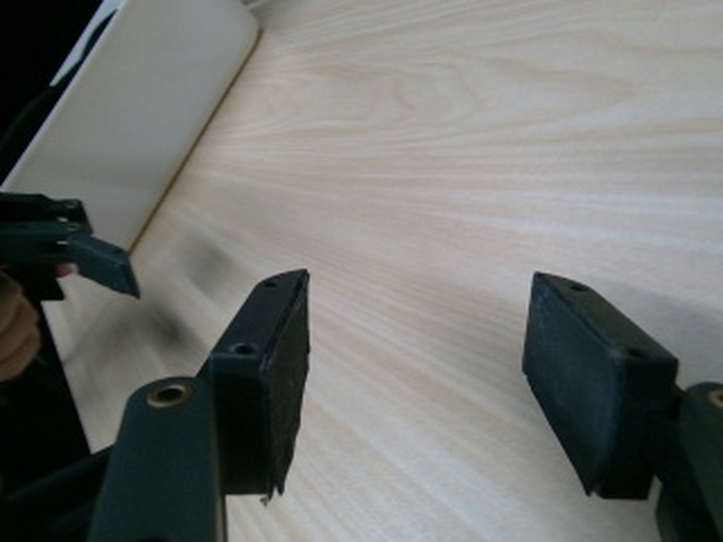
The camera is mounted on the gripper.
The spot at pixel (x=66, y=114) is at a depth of 33.6 centimeters.
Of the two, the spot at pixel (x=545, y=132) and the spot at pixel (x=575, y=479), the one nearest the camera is the spot at pixel (x=575, y=479).
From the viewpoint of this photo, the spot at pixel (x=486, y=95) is 18.9 centimeters away.
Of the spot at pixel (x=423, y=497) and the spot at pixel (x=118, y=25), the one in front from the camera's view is the spot at pixel (x=423, y=497).
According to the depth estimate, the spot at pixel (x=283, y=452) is 7.9 centimeters from the camera.
